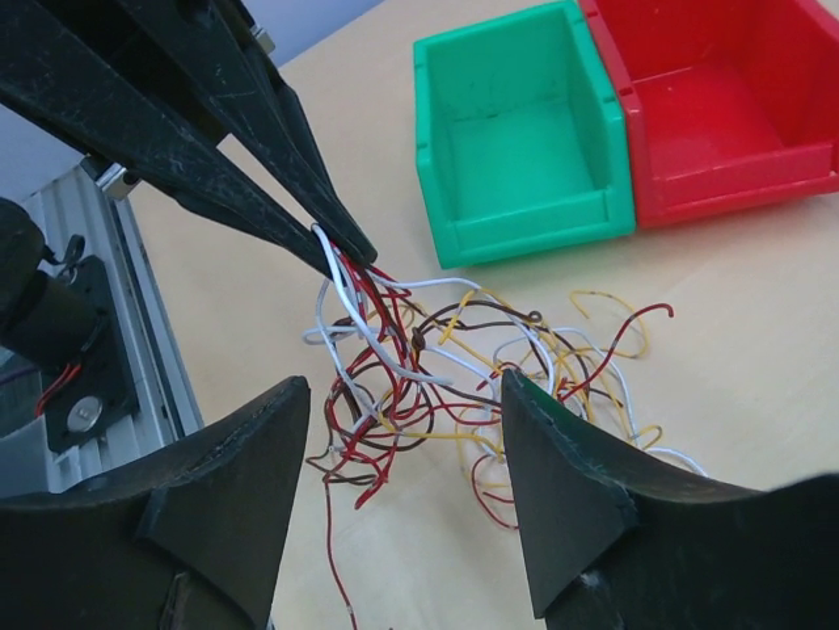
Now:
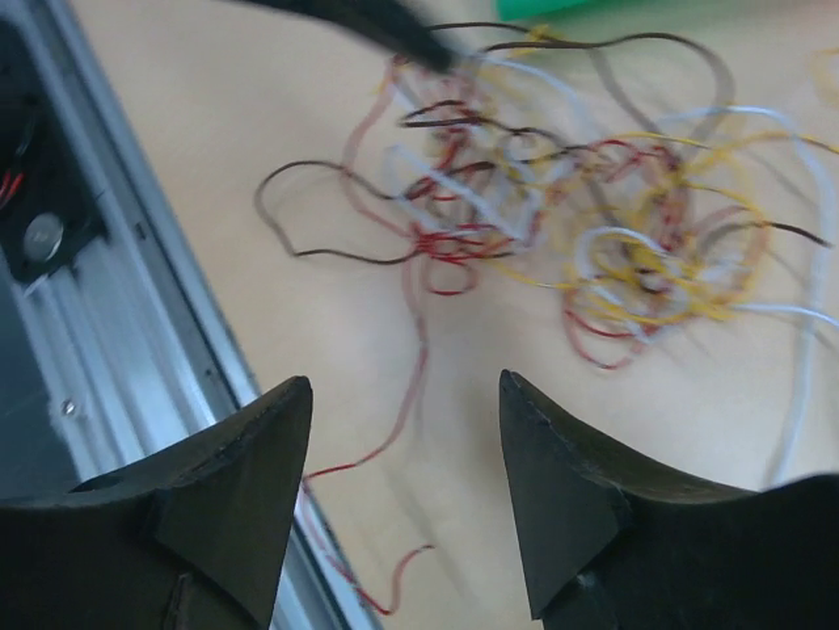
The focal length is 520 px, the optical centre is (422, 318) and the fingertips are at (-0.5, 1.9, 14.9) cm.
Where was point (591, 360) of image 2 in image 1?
[496, 519]
